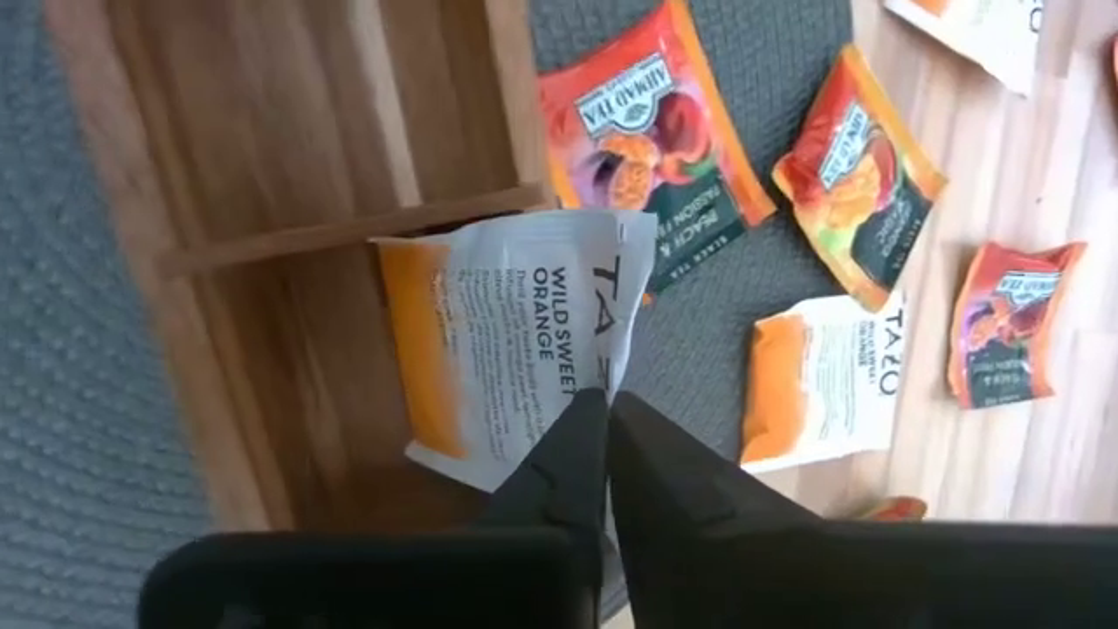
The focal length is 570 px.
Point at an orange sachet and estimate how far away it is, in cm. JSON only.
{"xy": [1015, 285], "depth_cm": 24.5}
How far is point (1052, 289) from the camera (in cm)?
25.0
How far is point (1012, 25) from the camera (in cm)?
22.1
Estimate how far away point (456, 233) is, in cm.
12.2
